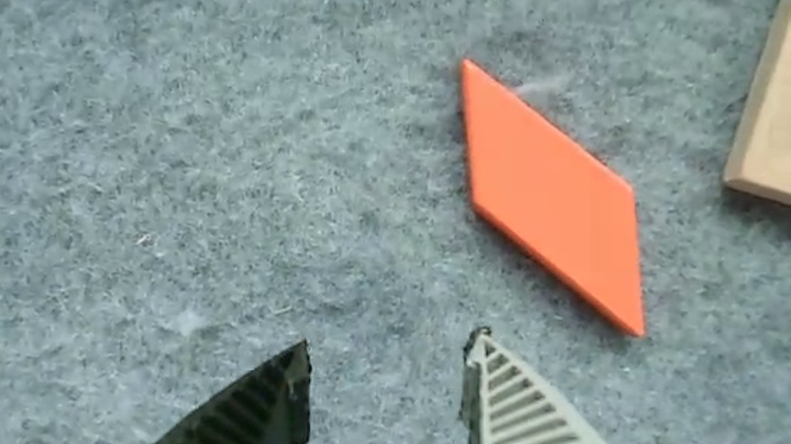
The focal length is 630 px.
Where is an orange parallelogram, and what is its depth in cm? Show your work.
Location: (552, 198)
Opposite edges: (516, 243), (589, 152)
Size in the image = √((589 − 516)² + (243 − 152)²) = 117 px
Actual size ≈ 2.6 cm
Depth = focal length × actual size / size in the image = 630 × 2.6 / 117 = 14.0 cm
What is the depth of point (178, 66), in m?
0.164
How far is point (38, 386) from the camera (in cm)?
16.6
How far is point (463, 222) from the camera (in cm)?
15.4
